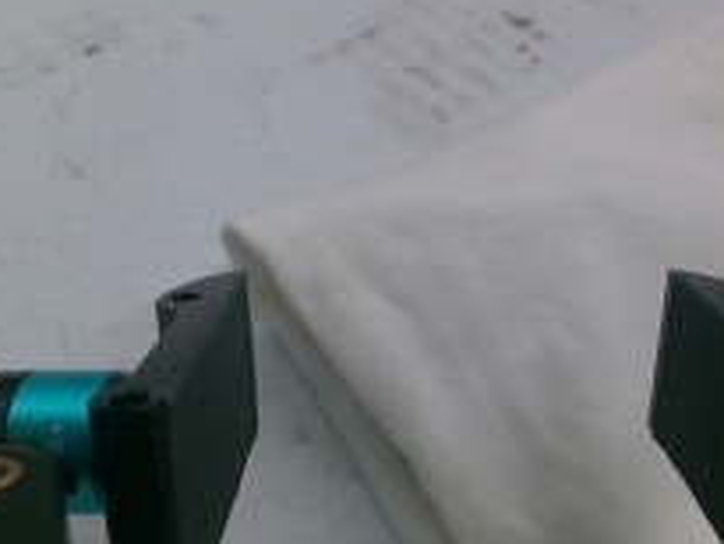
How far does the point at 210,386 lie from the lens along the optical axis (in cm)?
8.8

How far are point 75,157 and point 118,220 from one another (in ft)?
0.072

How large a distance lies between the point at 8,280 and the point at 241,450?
7.6 cm

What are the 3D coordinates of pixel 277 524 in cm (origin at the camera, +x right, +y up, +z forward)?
(-1.5, -4.4, 13.0)

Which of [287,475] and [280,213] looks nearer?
[287,475]

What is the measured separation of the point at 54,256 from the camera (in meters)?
0.157

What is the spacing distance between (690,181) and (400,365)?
0.109m

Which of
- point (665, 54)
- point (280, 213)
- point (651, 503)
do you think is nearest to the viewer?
point (651, 503)

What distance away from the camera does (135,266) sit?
0.159 m

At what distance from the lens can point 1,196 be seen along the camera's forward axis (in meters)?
0.165

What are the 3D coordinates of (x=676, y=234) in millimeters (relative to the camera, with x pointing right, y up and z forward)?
(79, 9, 189)

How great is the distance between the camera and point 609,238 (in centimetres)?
18.1

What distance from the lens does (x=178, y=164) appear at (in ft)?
0.589

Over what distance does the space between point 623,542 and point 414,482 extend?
0.039 meters

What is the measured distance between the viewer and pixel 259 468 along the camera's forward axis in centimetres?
13.6

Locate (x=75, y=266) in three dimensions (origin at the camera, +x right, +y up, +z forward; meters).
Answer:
(-0.058, 0.001, 0.156)

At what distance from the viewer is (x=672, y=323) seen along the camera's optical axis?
0.109 metres

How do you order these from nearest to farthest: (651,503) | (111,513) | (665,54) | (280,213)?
(111,513)
(651,503)
(280,213)
(665,54)

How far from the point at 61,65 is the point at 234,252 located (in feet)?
0.241

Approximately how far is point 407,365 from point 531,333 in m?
0.030

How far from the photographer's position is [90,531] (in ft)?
0.356

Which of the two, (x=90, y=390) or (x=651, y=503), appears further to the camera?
(x=651, y=503)

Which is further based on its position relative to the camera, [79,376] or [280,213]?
[280,213]
